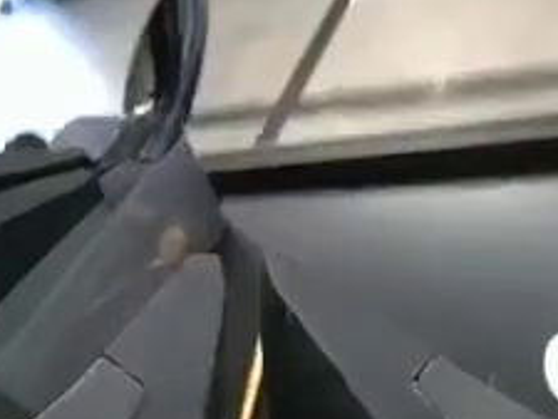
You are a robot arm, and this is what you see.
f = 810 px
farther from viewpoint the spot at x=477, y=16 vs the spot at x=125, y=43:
spot at x=125, y=43
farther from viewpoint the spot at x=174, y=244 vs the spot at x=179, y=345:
spot at x=174, y=244
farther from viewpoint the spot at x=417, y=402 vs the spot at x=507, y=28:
spot at x=507, y=28
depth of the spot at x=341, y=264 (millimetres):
475
